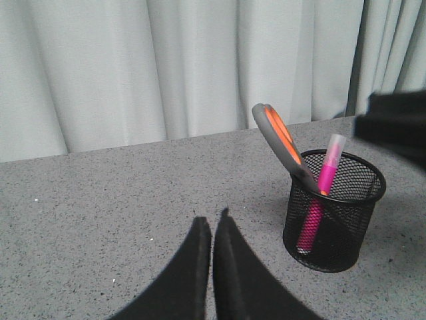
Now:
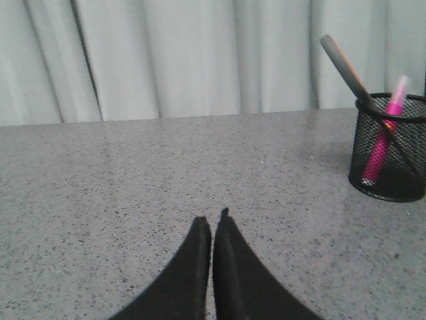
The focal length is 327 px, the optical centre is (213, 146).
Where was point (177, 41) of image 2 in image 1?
[79, 64]
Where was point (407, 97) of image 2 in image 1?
[342, 156]
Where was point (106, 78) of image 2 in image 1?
out of view
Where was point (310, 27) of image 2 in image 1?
[235, 43]
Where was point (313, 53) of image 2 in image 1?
[239, 70]
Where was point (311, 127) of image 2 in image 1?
[242, 157]
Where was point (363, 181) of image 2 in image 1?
[299, 250]
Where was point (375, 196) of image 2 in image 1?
[311, 266]
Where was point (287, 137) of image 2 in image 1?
[217, 177]
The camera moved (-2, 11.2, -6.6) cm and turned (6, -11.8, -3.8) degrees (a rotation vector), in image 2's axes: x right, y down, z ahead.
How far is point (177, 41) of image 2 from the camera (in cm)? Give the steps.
Same point in image 1: (79, 64)
Lens distortion: small
Corrected for the turn = (79, 64) rotated by (-6, 11.8, 3.8) degrees = (158, 97)
Disparity in y = 97 − 41 = 56 px
Pixels from centre = 97 − 146 = -49 px
Depth = (focal length × move down − pixels from centre × move ahead) / disparity = (327 × 11.2 − (-49) × (-6.6)) / 56 = (3662.4 − 323.4) / 56 = 3339 / 56 = 59.6 cm
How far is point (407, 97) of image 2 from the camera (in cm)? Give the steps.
Same point in image 1: (342, 156)
Lens distortion: small
Corrected for the turn = (342, 156) rotated by (-6, 11.8, 3.8) degrees = (428, 206)
Disparity in y = 206 − 97 = 109 px
Pixels from centre = 206 − 146 = 60 px
Depth = (focal length × move down − pixels from centre × move ahead) / disparity = (327 × 11.2 − 60 × (-6.6)) / 109 = (3662.4 − (-396)) / 109 = 4058.4 / 109 = 37.2 cm
